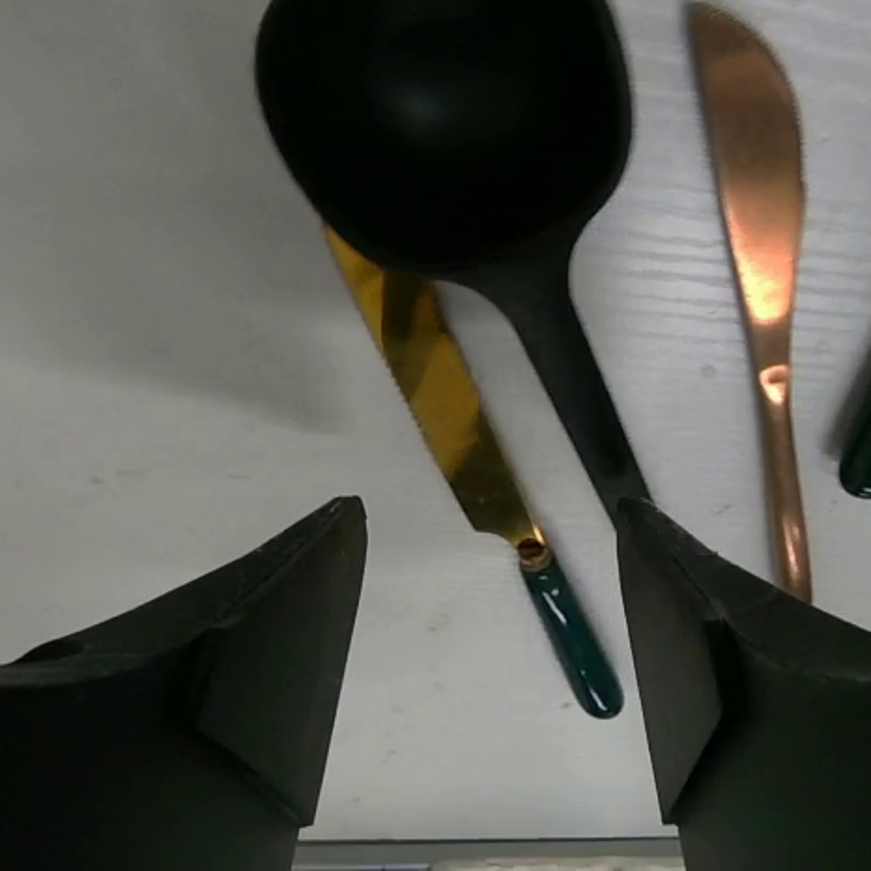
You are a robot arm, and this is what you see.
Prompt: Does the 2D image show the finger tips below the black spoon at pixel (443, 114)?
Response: Yes.

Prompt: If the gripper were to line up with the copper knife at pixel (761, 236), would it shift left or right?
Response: Right, I think.

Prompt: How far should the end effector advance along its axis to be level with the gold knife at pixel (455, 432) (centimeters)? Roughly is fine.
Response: The gold knife at pixel (455, 432) is 2 cm ahead.

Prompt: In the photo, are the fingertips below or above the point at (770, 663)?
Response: In the photo, the fingertips are above the point at (770, 663).

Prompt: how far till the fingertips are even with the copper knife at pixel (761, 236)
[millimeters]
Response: 31 mm ahead.

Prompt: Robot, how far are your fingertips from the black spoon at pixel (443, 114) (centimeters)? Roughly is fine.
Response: roughly 8 cm

